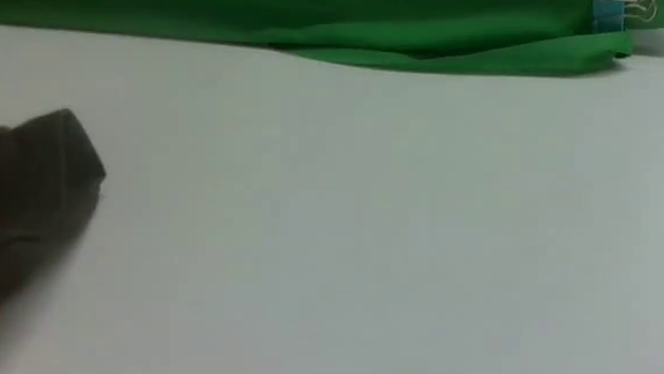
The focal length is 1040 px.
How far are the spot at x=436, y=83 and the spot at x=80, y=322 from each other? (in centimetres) 29.2
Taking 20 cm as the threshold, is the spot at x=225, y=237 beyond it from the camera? Yes.
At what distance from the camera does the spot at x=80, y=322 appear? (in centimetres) 42.4
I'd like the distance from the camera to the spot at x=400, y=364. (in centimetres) 40.3
